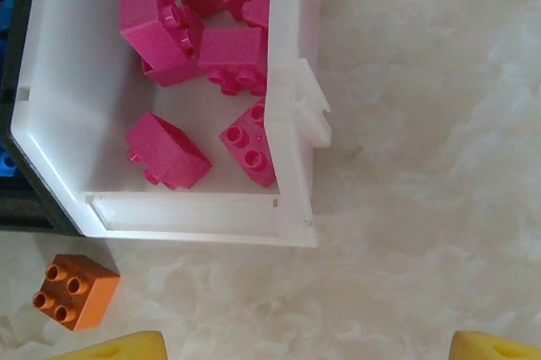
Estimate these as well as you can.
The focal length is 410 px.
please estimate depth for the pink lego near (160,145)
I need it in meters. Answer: around 0.202 m
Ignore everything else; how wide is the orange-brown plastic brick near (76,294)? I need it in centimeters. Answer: around 3.5 cm
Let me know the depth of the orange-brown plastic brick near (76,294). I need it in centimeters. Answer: around 21.5 cm
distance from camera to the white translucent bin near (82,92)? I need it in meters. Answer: around 0.191 m
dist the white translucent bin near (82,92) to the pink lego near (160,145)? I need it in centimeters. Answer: around 4.2 cm
